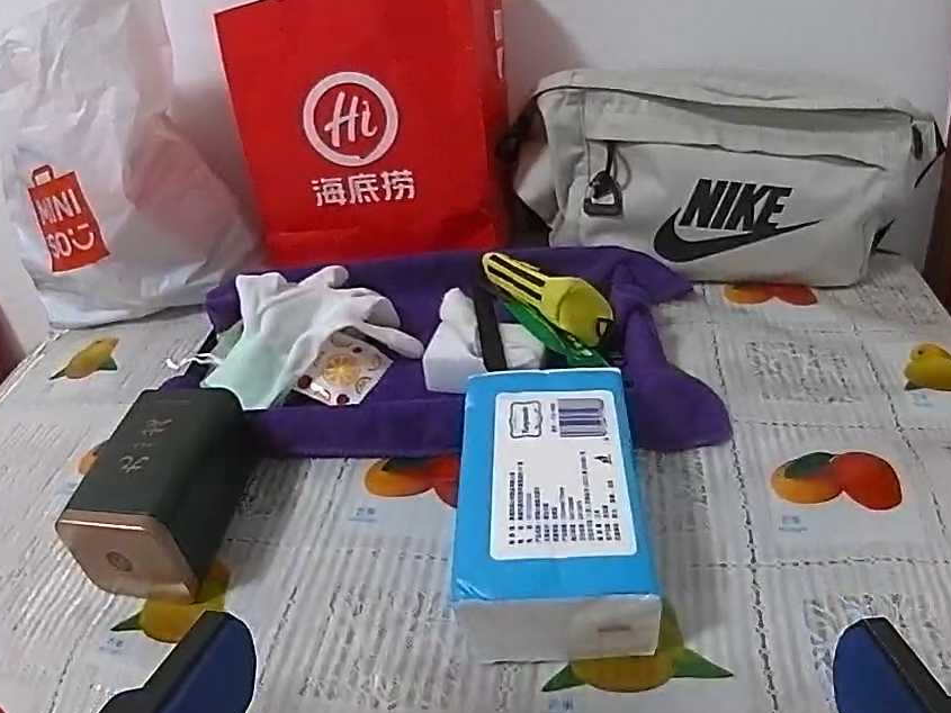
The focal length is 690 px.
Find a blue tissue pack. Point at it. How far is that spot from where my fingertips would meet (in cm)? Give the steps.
Where the fingertips would meet: pixel (551, 613), depth: about 12.9 cm
Blue tissue pack: pixel (553, 568), depth: about 29.1 cm
Ahead = object depth - fingertip depth = 29.1 - 12.9 = 16.2 cm
Right of the fingertips: about 0.2 cm
Down from the fingertips: about 2.6 cm
Straight-line distance = sqrt(ahead^2 + right^2 + down^2) = sqrt(16.2^2 + 0.2^2 + 2.6^2) = 16.4 cm
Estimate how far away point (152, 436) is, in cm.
36.2
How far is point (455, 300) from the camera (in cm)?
47.5
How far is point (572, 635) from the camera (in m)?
0.30
